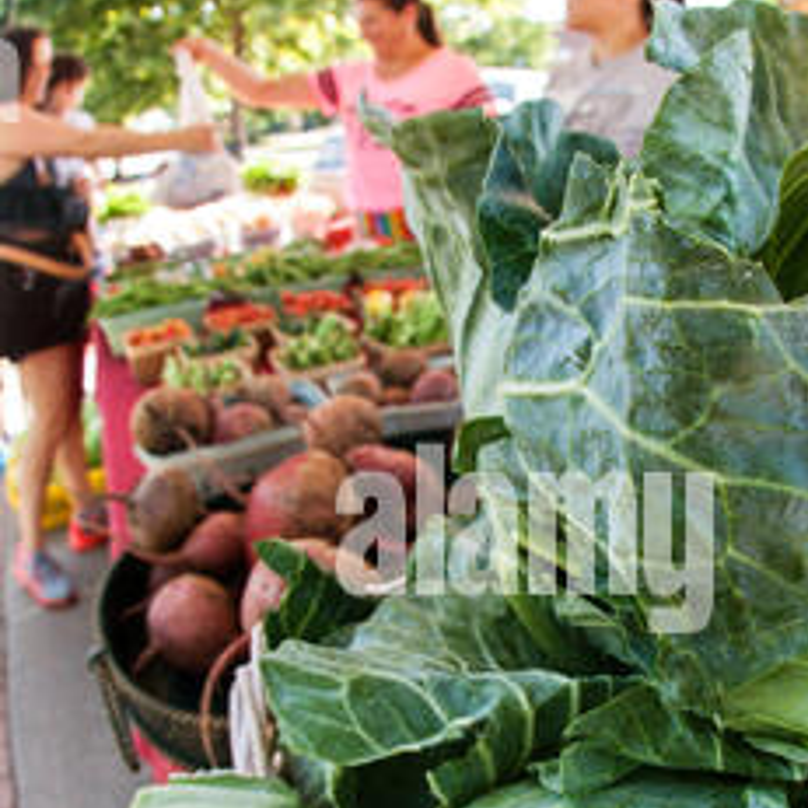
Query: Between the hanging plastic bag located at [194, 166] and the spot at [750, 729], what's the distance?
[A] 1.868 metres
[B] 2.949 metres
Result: B
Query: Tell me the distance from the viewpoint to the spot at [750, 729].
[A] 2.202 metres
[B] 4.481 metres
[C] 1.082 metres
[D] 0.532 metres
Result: D
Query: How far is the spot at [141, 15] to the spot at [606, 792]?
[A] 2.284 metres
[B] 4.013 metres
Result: B
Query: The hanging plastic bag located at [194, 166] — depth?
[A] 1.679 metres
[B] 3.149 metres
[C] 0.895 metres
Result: B
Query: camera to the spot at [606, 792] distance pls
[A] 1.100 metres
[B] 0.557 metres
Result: B
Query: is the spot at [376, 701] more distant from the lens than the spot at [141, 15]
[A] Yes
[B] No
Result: B
